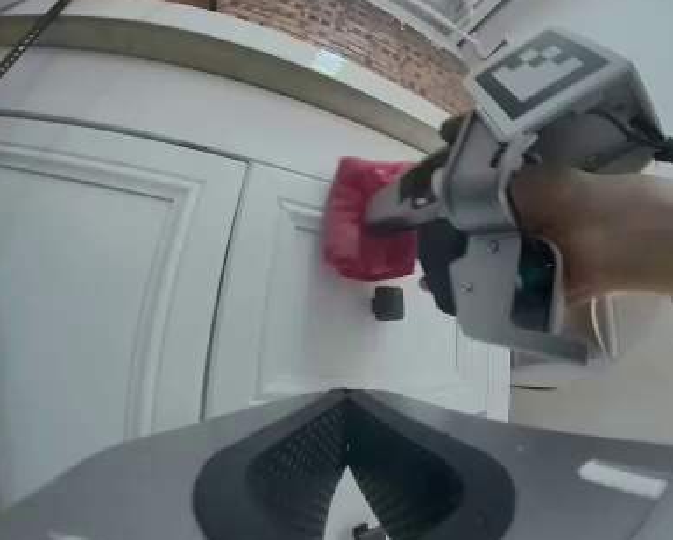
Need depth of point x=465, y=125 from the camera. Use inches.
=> 4.4 in
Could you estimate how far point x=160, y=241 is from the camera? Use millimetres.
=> 176 mm
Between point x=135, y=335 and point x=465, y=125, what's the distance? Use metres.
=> 0.237 m
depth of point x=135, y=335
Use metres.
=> 0.157 m
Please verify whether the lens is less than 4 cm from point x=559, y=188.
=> no
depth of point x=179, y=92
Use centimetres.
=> 20.0 cm
